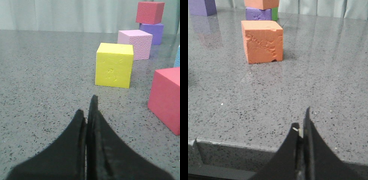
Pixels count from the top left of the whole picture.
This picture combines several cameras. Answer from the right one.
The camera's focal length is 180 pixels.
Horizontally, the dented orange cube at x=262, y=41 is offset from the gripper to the left.
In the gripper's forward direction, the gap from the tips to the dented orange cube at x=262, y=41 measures 9 inches.
